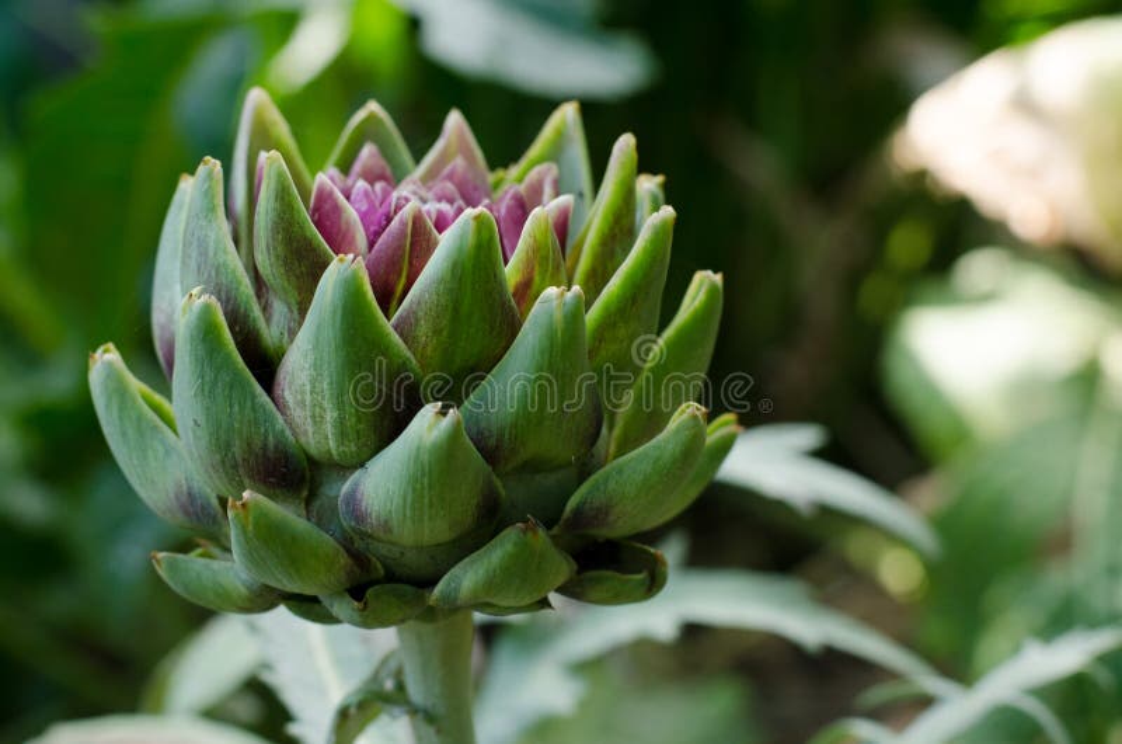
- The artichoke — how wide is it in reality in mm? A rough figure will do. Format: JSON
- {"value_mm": 97}
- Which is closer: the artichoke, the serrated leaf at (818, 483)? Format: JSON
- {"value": "artichoke"}
